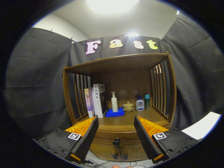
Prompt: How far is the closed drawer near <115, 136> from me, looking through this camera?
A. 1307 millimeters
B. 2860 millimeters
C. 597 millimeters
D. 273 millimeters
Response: D.

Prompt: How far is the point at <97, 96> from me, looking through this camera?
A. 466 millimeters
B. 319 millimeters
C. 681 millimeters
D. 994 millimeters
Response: A.

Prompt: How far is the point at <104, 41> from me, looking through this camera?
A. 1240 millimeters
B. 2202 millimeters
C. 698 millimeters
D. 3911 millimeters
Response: A.

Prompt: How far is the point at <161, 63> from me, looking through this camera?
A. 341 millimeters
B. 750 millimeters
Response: A.

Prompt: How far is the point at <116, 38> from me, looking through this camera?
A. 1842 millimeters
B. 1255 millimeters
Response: B.

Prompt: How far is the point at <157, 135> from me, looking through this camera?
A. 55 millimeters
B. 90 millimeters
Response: A.

